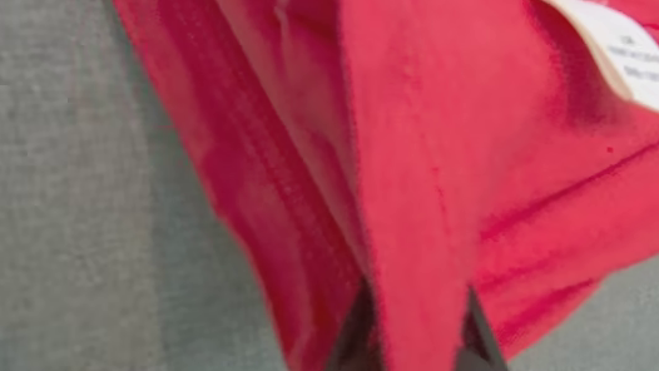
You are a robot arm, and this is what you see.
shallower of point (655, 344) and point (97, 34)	point (97, 34)
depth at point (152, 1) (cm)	13.9
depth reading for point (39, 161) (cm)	12.9
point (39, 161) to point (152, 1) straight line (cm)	4.1
